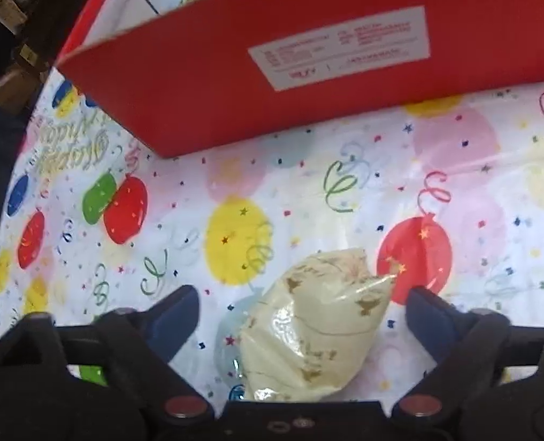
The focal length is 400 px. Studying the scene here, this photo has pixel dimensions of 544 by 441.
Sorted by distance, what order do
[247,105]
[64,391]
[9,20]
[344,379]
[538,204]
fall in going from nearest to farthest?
[64,391] < [344,379] < [538,204] < [247,105] < [9,20]

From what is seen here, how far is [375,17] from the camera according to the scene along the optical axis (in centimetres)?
14.7

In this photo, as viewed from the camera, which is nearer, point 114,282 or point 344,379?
point 344,379

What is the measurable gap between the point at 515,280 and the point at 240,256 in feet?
0.47

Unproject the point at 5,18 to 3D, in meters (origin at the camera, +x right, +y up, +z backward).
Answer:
(-1.682, 1.197, -1.815)

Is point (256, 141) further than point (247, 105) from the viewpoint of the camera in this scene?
Yes

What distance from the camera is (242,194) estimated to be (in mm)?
232

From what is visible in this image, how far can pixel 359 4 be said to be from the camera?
0.463ft

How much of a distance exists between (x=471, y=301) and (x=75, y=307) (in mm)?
252

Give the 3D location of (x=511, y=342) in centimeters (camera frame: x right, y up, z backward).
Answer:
(5.5, -2.9, -7.8)

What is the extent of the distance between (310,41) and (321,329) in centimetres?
12.1

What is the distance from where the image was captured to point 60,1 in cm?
221.6

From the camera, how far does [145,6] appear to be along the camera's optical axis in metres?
0.25

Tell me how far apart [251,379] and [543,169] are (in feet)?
0.54

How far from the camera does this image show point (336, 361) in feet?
0.41

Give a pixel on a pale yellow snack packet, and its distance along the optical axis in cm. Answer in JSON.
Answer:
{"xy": [314, 343], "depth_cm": 12.5}

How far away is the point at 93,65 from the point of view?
176 mm

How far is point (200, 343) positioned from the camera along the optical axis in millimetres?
210
